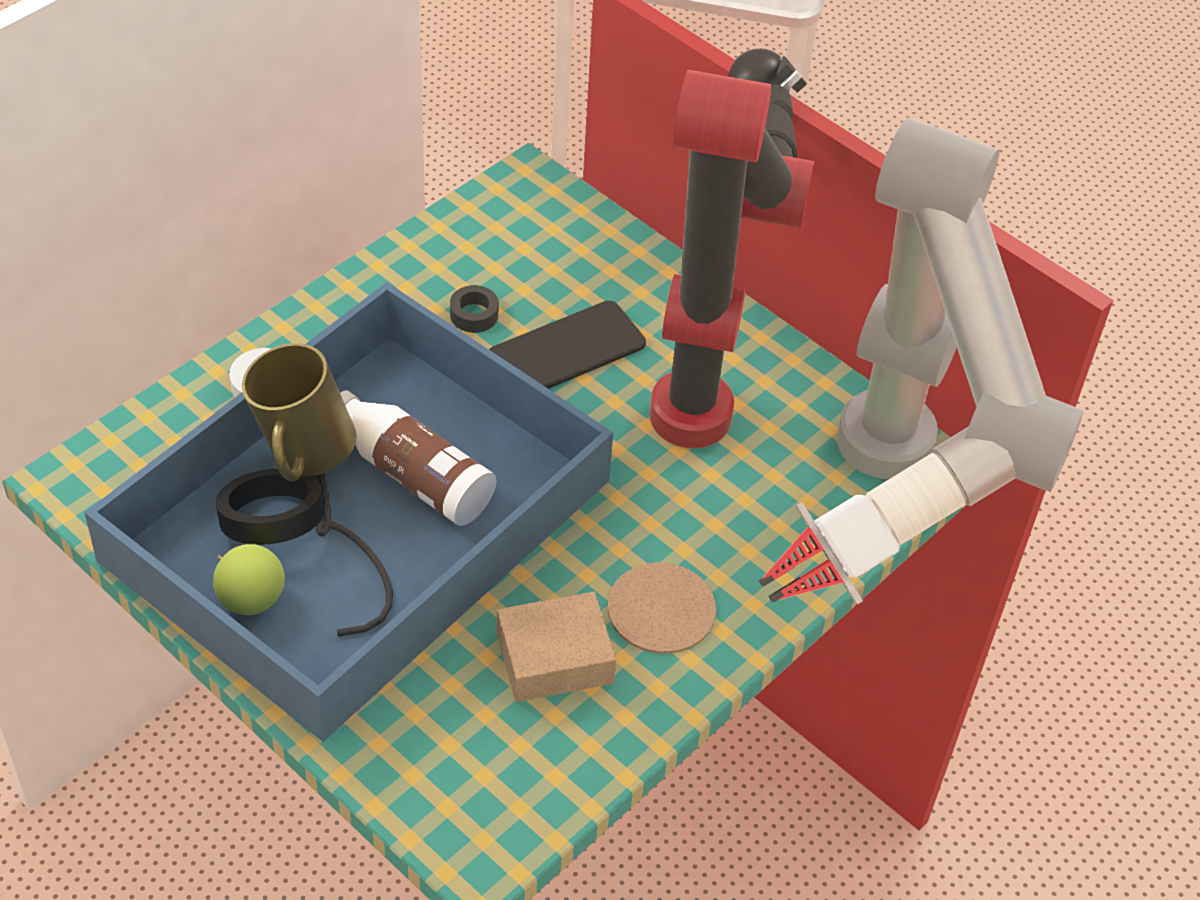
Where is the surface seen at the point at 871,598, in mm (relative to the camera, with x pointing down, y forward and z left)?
(187, 2502, -341)

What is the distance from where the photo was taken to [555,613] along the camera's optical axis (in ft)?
5.977

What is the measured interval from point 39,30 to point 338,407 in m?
0.462

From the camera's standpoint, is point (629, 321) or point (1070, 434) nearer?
point (1070, 434)

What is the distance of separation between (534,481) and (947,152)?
555mm

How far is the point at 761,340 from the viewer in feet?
6.913

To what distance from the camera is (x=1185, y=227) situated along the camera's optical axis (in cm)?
353.2

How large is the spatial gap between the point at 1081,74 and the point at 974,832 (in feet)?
5.501

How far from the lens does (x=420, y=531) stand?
6.299 ft

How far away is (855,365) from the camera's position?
2.264 metres

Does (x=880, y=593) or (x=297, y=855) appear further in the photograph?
(x=297, y=855)

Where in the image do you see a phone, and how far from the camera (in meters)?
(573, 344), 2.079 meters

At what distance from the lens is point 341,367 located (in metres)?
2.034

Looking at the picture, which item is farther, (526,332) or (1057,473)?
(526,332)

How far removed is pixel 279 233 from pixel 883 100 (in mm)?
1672

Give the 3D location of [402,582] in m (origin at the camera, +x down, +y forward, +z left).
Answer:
(0.125, 1.880, 0.187)

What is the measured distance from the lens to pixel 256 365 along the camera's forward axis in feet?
6.190

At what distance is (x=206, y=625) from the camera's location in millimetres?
1789
